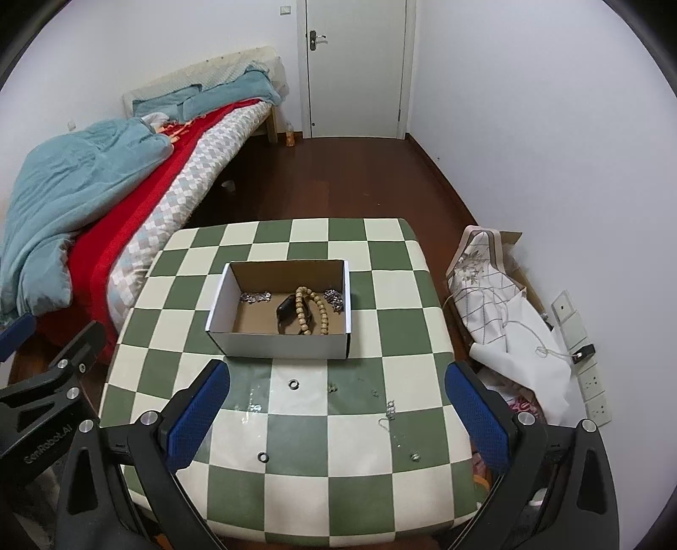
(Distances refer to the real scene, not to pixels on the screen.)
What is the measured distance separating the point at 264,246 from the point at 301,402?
0.308 m

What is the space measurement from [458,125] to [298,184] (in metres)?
1.041

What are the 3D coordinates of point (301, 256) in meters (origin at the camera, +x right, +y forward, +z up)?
(-0.064, 0.478, 0.058)

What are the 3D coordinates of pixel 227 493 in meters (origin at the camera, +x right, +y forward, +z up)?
(-0.134, 0.226, -0.253)

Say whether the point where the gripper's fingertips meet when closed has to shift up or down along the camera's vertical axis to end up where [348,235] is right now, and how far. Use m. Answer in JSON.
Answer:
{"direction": "up", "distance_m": 0.142}

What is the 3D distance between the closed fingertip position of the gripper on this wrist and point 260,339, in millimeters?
201

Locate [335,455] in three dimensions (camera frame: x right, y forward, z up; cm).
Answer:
(-0.1, 26.7, -20.1)

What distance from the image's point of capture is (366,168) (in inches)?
65.92

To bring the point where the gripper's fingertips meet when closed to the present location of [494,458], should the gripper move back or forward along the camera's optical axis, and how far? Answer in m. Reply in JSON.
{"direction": "back", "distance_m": 0.070}

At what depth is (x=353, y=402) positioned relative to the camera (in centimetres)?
31.1

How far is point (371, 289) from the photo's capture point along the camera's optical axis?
16.84 inches

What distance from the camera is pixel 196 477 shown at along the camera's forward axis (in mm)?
233

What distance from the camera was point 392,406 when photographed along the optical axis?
0.306 meters

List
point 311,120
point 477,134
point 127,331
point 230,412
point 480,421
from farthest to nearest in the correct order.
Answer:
1. point 311,120
2. point 477,134
3. point 127,331
4. point 230,412
5. point 480,421

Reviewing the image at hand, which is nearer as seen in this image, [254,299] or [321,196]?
[254,299]

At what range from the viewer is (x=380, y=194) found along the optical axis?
57.24 inches

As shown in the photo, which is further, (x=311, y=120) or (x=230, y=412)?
(x=311, y=120)

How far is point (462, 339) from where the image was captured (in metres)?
0.851

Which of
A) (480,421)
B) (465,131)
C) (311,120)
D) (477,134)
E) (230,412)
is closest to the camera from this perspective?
(480,421)

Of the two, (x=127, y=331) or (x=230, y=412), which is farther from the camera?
(x=127, y=331)

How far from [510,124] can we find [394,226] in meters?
0.813

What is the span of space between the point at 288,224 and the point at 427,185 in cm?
134.7

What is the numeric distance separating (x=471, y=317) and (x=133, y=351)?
0.841m

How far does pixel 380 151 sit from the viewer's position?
6.270 ft

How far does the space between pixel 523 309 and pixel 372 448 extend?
0.707 m

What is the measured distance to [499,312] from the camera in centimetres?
67.5

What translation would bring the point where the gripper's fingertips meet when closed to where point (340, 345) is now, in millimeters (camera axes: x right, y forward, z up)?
(4, 188, -34)
